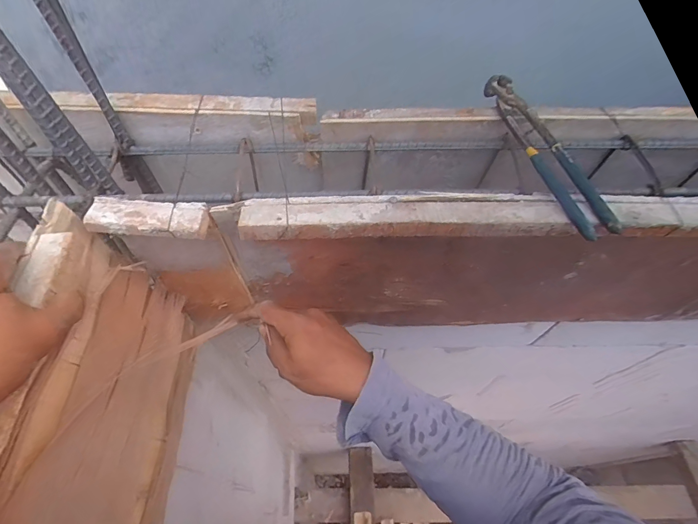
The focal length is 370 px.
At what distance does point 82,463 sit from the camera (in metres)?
0.339

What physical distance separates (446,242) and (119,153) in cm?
38.8

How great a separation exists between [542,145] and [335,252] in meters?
0.260

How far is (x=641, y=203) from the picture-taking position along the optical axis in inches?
14.42

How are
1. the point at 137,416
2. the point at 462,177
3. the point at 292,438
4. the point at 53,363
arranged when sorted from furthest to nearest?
the point at 292,438 > the point at 462,177 > the point at 137,416 > the point at 53,363

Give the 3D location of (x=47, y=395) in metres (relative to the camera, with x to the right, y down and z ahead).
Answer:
(-0.252, 0.111, 0.309)

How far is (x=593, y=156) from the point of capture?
45.7 cm

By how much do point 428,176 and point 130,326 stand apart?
41.1cm

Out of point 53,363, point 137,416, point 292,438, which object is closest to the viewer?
point 53,363

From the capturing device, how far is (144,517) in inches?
16.62

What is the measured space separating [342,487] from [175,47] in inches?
82.82

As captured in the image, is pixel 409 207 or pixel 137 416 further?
pixel 137 416

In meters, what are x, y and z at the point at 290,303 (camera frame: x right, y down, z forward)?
(-0.083, 0.060, 0.532)

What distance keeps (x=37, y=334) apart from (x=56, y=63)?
3.975 feet

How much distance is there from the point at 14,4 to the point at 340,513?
2.396 metres

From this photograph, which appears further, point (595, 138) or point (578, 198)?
point (595, 138)

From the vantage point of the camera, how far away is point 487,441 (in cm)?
37.4

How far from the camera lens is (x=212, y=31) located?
1.025 meters

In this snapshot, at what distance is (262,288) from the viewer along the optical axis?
0.510 meters

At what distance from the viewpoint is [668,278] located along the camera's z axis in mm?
498

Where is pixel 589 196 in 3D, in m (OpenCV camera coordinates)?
(0.233, -0.063, 0.359)

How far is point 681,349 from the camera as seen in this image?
2.529ft

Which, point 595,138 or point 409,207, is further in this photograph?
point 595,138
